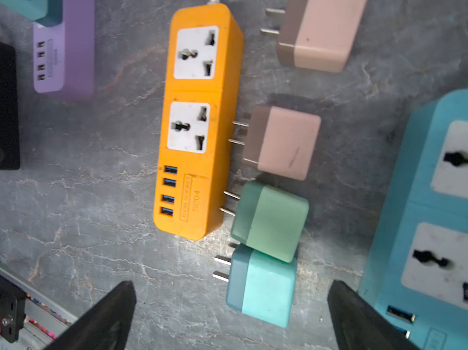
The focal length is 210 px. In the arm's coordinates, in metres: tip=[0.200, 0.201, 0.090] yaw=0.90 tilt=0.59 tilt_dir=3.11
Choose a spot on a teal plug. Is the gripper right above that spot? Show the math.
Teal plug: pixel (262, 278)
Going straight down, the gripper lands at: (257, 250)
Error right in the image ~ 0.004 m
Error up in the image ~ -0.018 m
Image right, in the arm's axes = (cos(yaw), sin(yaw)) = (cos(0.90), sin(0.90)) = (0.622, 0.783)
Image up, in the arm's axes = (-sin(yaw), cos(yaw)) = (-0.783, 0.622)
Move = error right * image right + error up * image up = 0.004 * (0.622, 0.783) + (-0.018) * (-0.783, 0.622) = (0.017, -0.008) m
Target = tip + move = (0.200, 0.201) + (0.017, -0.008) = (0.217, 0.193) m
Distance to move = sqrt(0.017**2 + (-0.008)**2) = 0.019 m
Lined up (within 0.02 m)? 0.019 < 0.02, so yes
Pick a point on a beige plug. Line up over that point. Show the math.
Beige plug: pixel (316, 34)
Going straight down, the gripper lands at: (257, 250)
Error right in the image ~ 0.038 m
Error up in the image ~ 0.129 m
Image right, in the arm's axes = (cos(yaw), sin(yaw)) = (cos(0.90), sin(0.90)) = (0.622, 0.783)
Image up, in the arm's axes = (-sin(yaw), cos(yaw)) = (-0.783, 0.622)
Move = error right * image right + error up * image up = 0.038 * (0.622, 0.783) + 0.129 * (-0.783, 0.622) = (-0.077, 0.110) m
Target = tip + move = (0.200, 0.201) + (-0.077, 0.110) = (0.123, 0.311) m
Distance to move = sqrt((-0.077)**2 + 0.110**2) = 0.134 m
Lined up to begin with (within 0.02 m)? 0.134 >= 0.02, so no
